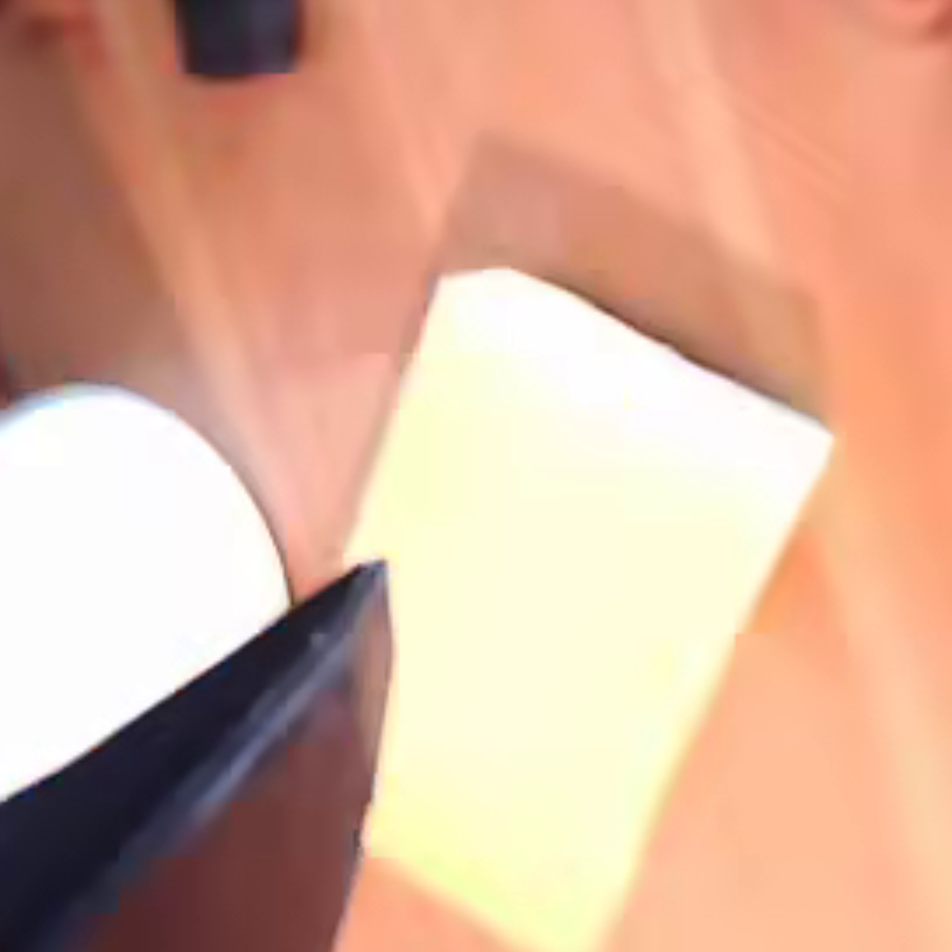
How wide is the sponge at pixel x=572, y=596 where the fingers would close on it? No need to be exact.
About 6 cm.

